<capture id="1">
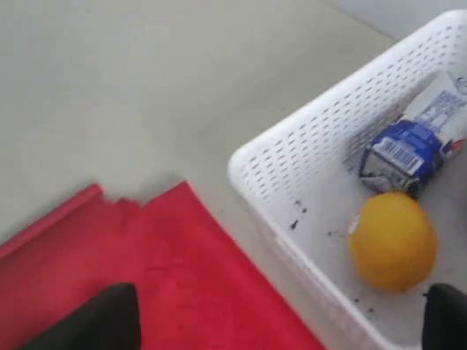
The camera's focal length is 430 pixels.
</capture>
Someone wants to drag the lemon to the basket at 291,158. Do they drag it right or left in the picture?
Left.

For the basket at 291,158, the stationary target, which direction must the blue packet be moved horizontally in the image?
Left.

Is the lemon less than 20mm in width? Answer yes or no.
No.

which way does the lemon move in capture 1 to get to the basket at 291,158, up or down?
Up.

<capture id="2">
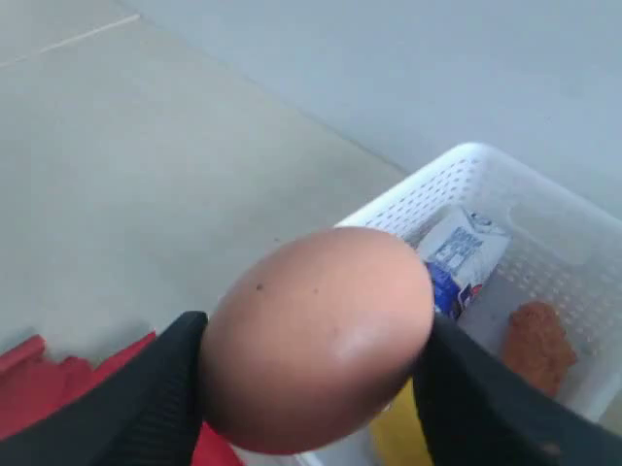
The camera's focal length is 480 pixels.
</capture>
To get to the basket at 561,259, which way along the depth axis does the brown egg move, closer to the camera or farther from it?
Farther.

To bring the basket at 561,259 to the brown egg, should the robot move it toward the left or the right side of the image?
Left.

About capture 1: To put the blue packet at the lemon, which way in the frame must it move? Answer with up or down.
Down.

